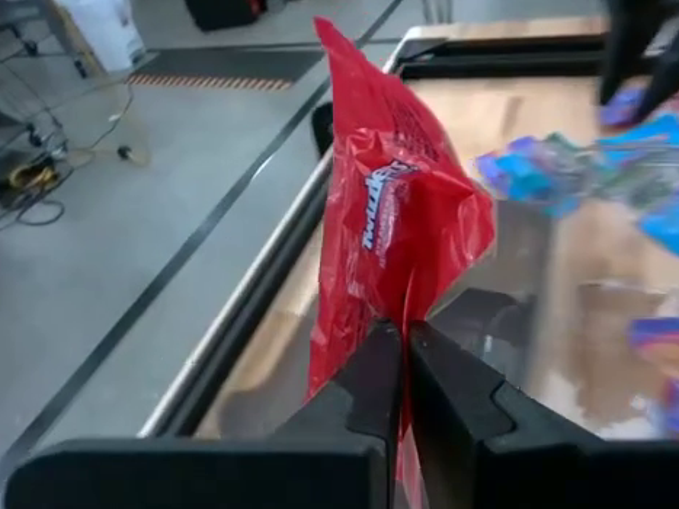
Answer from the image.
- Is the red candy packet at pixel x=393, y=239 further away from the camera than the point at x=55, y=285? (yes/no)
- No.
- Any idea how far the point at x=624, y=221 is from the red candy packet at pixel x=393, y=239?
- Around 34.4 cm.
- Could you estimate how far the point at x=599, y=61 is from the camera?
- Around 52.3 cm.
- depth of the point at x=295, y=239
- Around 41.7 cm.
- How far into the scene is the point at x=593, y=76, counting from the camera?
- Around 52.9 cm.
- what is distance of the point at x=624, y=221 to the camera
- Around 36.8 cm.
